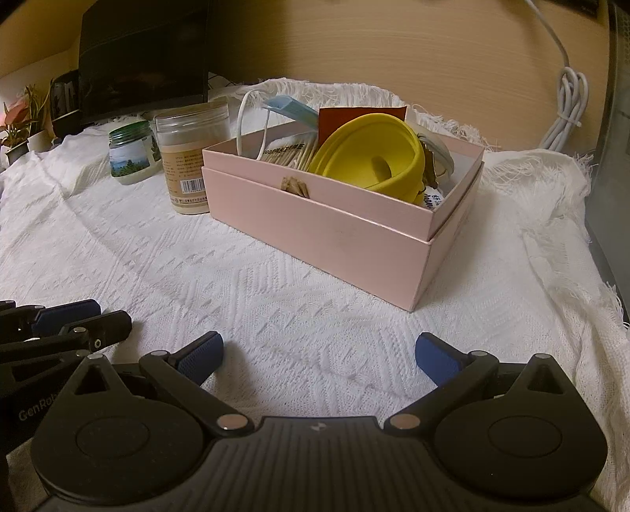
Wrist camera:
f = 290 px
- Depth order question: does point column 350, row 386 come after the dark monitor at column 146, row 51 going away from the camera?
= No.
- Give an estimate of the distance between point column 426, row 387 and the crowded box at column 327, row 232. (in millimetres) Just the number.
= 99
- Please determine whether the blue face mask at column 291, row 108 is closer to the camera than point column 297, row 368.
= No.
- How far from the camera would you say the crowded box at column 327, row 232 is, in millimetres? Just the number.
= 169
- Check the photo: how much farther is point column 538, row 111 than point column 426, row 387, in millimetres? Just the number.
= 130
